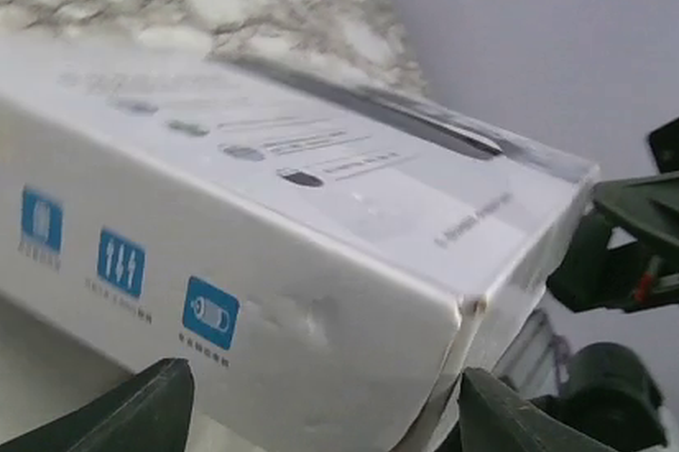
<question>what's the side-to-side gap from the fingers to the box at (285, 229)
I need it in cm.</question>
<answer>Left: 0.7 cm</answer>
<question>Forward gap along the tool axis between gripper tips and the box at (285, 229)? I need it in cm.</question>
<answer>Approximately 2.5 cm</answer>
